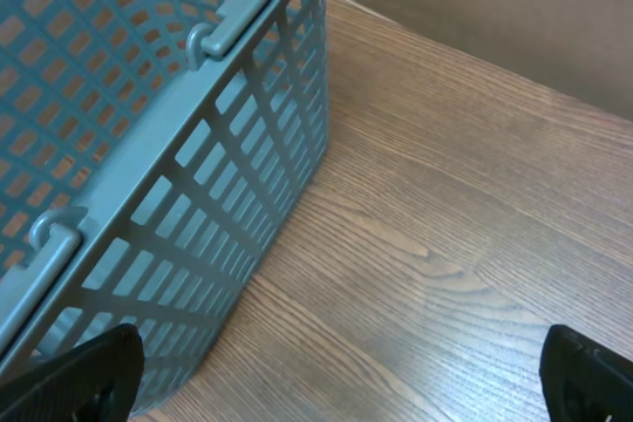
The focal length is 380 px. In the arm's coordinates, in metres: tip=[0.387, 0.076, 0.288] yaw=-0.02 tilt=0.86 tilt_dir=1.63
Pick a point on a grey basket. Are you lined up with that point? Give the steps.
Grey basket: pixel (155, 144)
Spot straight below the gripper: (361, 367)
Gap right in the picture: about -0.076 m
Gap up in the picture: about 0.081 m
Picture right, in the arm's axes = (cos(yaw), sin(yaw)) = (cos(-0.02), sin(-0.02)) = (1.000, -0.020)
Picture up, in the arm's axes = (-sin(yaw), cos(yaw)) = (0.020, 1.000)
Move = gap right * picture right + gap up * picture up = -0.076 * (1.000, -0.020) + 0.081 * (0.020, 1.000) = (-0.074, 0.083) m
Target = tip + move = (0.387, 0.076) + (-0.074, 0.083) = (0.313, 0.159) m
Length of the move = sqrt((-0.074)^2 + 0.083^2) = 0.111 m
Lined up (within 0.02 m)? 0.111 >= 0.02, so no
